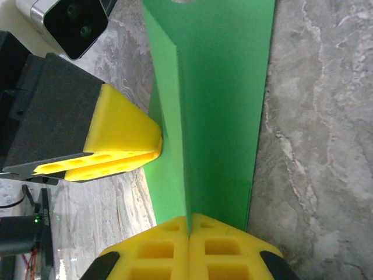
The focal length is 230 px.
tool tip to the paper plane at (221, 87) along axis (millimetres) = 33
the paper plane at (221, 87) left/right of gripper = right
